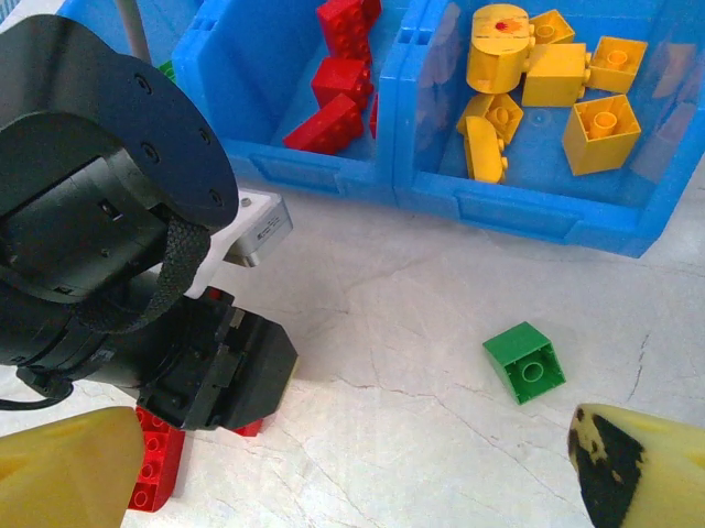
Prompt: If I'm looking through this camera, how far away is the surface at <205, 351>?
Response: 20.3 centimeters

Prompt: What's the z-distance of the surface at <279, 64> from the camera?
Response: 37.3 centimeters

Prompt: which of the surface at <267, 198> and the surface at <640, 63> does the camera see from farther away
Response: the surface at <640, 63>

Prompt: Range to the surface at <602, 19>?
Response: 35.6 centimeters

